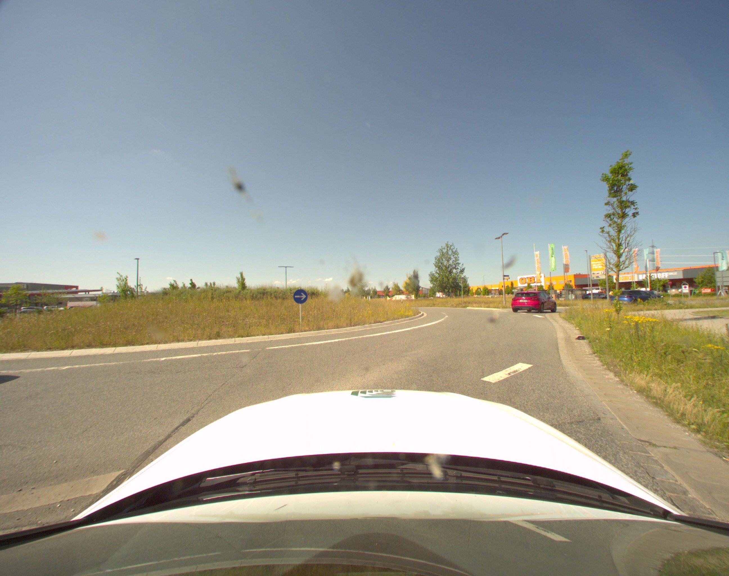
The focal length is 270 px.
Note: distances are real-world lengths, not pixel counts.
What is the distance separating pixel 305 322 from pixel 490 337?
6.62 meters

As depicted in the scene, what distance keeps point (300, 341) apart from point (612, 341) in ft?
26.1

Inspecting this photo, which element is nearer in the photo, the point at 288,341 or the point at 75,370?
the point at 75,370

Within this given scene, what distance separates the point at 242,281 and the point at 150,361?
12.9 m

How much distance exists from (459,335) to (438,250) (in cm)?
4340

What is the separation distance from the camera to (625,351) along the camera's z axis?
17.8 ft

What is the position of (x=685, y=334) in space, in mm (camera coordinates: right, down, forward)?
(7937, 1199, 6847)

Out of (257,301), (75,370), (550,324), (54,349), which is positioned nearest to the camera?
(75,370)

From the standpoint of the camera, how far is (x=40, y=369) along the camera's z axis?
593 centimetres

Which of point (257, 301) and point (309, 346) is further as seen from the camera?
point (257, 301)

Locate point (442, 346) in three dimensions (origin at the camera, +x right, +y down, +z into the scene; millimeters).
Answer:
(1942, 1565, 7239)

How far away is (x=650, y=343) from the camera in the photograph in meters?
5.41

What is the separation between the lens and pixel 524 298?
17391mm

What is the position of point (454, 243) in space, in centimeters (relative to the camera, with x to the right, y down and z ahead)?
(1550, -764, 4970)

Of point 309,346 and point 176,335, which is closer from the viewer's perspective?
point 309,346

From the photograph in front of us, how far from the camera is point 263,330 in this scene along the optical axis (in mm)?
9589

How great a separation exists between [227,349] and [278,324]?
9.99 feet

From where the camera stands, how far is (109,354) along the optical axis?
724cm

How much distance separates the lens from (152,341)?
8311 mm

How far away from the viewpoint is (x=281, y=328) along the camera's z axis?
32.6ft

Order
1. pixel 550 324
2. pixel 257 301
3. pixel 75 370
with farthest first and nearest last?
pixel 257 301, pixel 550 324, pixel 75 370

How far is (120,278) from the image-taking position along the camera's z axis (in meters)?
43.4

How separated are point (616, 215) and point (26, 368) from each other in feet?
58.9
